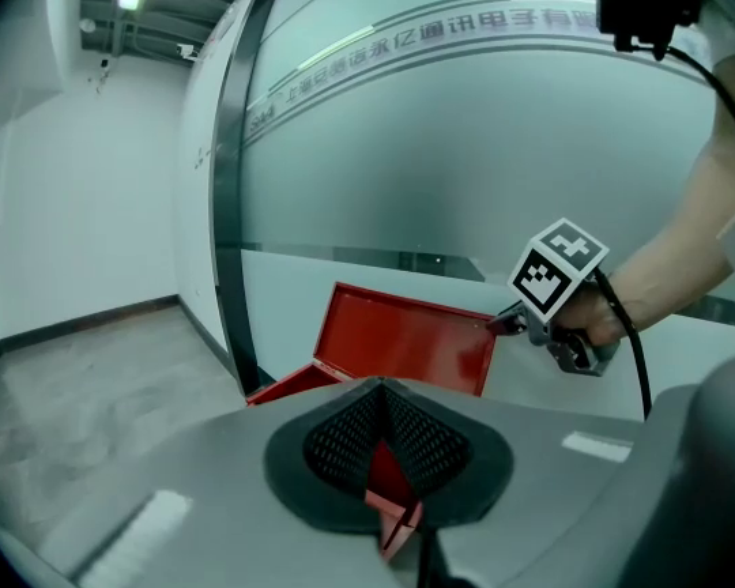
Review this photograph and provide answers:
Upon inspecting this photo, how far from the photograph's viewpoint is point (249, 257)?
2.515 ft

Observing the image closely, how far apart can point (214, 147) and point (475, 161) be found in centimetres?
96.0

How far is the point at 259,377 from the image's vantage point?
3.200ft

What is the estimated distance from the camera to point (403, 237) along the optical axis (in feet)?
1.312

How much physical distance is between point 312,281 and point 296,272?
2.96 inches

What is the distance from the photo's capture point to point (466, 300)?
0.362m

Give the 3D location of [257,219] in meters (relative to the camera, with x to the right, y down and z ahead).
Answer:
(-0.408, -0.268, 0.683)

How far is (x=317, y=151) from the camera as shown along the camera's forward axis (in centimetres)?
46.5

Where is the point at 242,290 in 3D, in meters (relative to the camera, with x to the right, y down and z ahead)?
(-0.553, -0.008, 0.843)

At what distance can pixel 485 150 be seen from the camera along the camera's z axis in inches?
10.75

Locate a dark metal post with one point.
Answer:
(229, 200)

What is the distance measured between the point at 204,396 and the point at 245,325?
54.2 cm

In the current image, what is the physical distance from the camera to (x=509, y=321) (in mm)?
243

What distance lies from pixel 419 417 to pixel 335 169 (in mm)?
524

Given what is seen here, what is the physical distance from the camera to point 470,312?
34.1 centimetres

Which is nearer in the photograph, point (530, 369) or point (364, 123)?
point (530, 369)

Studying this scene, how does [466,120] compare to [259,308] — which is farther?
[259,308]

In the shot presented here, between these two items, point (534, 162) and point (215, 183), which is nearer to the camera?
point (534, 162)
